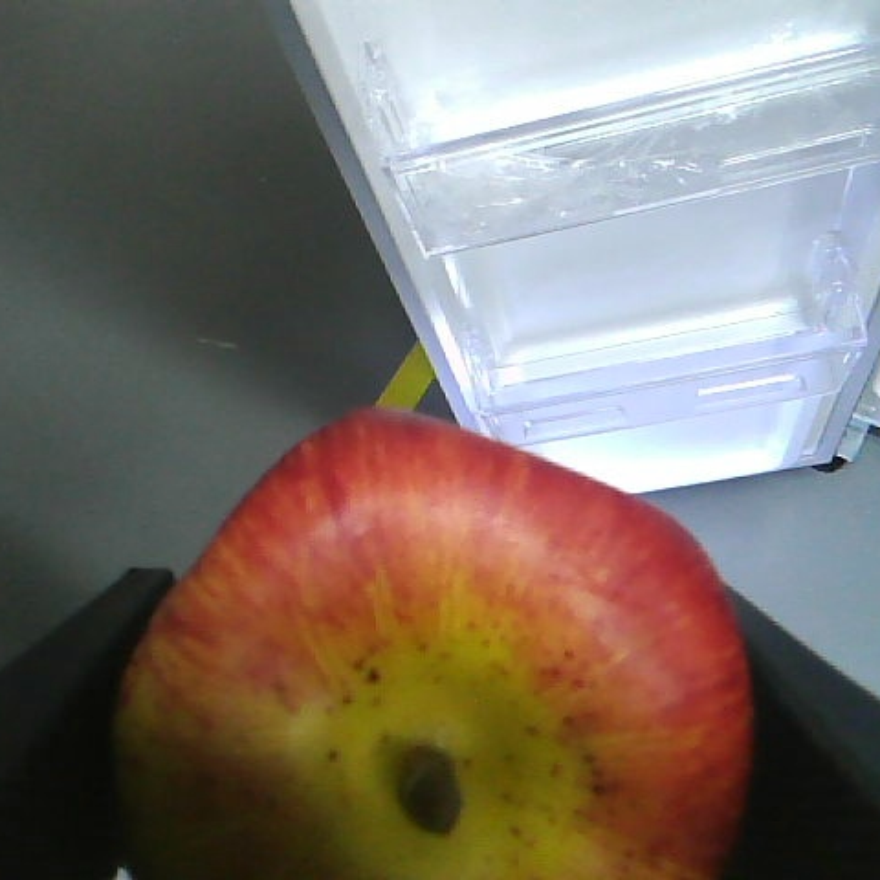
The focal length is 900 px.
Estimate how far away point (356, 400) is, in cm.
125.6
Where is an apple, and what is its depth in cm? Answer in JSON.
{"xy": [444, 659], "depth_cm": 9.1}
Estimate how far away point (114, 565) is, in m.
1.233
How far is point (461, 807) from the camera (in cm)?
9.0
